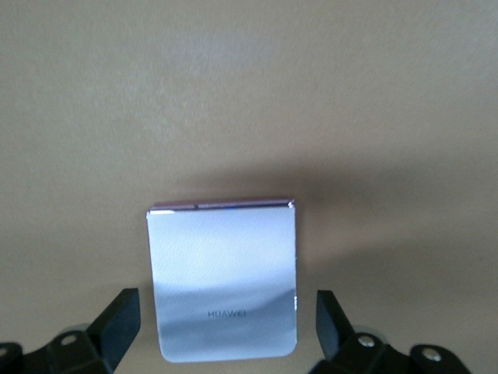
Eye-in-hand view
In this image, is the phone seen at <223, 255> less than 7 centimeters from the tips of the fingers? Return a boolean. True
